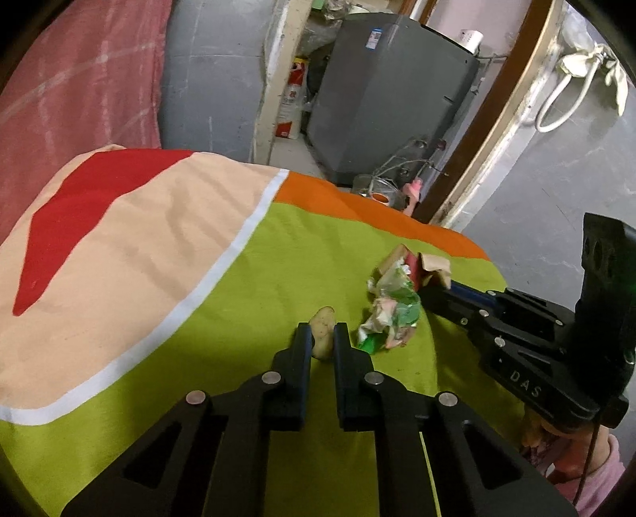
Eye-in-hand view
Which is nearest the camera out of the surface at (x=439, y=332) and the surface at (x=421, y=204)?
The surface at (x=439, y=332).
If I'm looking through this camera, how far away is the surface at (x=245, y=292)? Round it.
~12cm.
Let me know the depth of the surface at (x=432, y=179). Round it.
~89cm.
